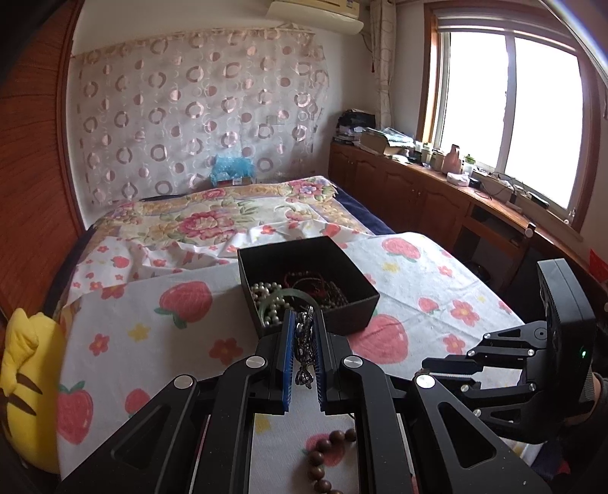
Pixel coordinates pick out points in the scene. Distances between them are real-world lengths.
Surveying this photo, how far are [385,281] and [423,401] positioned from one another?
30.5cm

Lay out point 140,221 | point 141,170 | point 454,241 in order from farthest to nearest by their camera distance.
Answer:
point 141,170, point 454,241, point 140,221

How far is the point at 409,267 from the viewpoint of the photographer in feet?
1.25

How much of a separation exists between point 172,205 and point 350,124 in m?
1.71

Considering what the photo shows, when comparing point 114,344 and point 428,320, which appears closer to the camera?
point 114,344

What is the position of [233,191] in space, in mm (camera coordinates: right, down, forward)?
(-420, -399, 1310)

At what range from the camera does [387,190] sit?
5.418ft

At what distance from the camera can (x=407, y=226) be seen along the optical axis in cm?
155.6

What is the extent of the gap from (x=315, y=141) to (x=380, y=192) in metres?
0.86

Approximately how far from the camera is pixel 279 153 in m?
2.00

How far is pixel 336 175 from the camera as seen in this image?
2221 millimetres

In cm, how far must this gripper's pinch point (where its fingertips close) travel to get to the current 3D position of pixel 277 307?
14.9

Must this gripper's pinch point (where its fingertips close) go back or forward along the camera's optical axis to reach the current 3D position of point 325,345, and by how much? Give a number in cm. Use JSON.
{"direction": "back", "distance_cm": 4.3}

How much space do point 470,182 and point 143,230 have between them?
1952mm

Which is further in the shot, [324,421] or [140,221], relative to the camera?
[140,221]

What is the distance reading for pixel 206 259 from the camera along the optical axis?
0.69 meters

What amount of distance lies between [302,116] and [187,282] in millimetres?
2052

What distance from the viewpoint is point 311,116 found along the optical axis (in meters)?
1.89

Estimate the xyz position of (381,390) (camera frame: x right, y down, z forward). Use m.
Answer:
(0.025, 0.043, 0.064)

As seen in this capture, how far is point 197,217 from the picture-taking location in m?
1.07

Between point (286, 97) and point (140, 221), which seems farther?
point (286, 97)

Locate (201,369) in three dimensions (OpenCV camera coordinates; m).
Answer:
(-0.105, 0.115, 0.206)

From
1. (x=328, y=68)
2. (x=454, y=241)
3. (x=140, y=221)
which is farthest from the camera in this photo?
(x=328, y=68)

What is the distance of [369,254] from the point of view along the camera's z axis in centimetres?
40.3

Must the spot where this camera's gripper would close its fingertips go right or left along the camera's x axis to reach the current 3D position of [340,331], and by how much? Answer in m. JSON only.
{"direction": "right", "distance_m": 0.040}

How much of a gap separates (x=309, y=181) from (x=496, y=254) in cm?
142.3

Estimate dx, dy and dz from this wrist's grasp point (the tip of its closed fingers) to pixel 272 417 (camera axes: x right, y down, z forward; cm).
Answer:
(-2.8, 10.9, 4.5)
